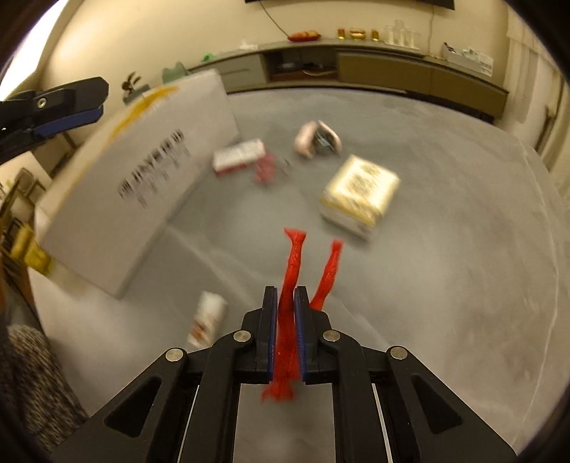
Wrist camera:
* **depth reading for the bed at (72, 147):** Can't see any bed
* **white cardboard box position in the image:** (143, 199)
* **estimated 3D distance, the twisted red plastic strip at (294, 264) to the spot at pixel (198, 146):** 0.213 metres
